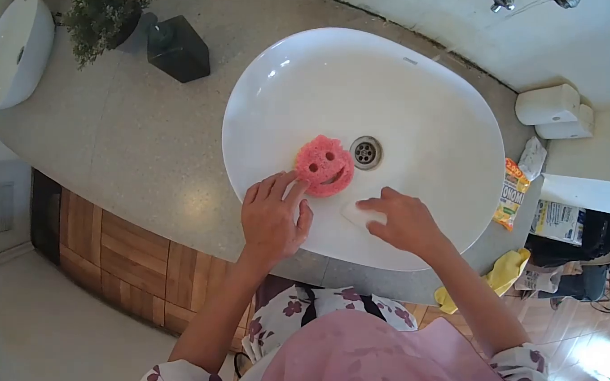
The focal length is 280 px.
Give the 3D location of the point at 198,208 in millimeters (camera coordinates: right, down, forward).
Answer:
(-218, 37, 532)

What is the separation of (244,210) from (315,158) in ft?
0.480

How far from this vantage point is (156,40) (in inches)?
13.44

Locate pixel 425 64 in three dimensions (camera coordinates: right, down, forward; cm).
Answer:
(19.4, -21.1, 39.4)

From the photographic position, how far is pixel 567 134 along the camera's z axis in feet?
1.414

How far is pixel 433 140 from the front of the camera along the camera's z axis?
0.452 meters

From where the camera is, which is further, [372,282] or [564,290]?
[564,290]

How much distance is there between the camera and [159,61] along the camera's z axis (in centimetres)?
37.4

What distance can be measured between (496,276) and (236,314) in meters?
0.605

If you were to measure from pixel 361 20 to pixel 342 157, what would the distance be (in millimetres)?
316

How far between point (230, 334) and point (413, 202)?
319 mm

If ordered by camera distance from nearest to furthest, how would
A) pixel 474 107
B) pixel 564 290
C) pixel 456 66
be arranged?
pixel 474 107 < pixel 456 66 < pixel 564 290

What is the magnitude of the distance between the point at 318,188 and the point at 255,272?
0.553 ft

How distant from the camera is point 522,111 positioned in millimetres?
505

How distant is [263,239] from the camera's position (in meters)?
0.379

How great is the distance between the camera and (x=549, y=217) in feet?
2.641

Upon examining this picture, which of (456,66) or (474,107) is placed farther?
(456,66)

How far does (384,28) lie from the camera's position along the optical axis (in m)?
0.497

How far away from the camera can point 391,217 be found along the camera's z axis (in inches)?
14.62

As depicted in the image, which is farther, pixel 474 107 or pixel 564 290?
pixel 564 290

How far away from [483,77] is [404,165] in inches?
12.67

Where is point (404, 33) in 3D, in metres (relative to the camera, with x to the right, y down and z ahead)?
(0.202, -0.342, 0.500)

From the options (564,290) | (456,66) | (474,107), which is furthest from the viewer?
(564,290)
